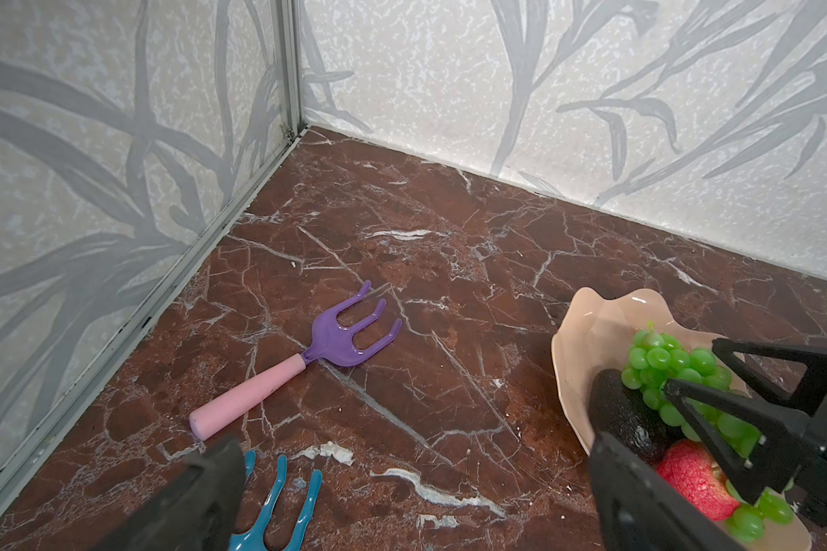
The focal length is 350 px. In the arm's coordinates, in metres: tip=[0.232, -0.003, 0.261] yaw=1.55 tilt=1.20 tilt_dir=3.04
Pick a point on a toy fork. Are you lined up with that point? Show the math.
Toy fork: at (345, 339)
Going straight down, the gripper lands at: (351, 545)
Gap right in the picture ≈ -0.025 m
Gap up in the picture ≈ 0.167 m
Picture right, in the arm's axes = (cos(yaw), sin(yaw)) = (cos(1.55), sin(1.55)) = (0.021, 1.000)
Picture up, in the arm's axes = (-sin(yaw), cos(yaw)) = (-1.000, 0.021)
Move = gap right × picture right + gap up × picture up = -0.025 × (0.021, 1.000) + 0.167 × (-1.000, 0.021) = (-0.168, -0.021) m
New position = tip + move = (0.232, -0.003) + (-0.168, -0.021) = (0.064, -0.024) m
Length of the move = √((-0.168)² + (-0.021)²) = 0.169 m
Lined up (within 0.02 m)? 0.169 ≥ 0.02, so no
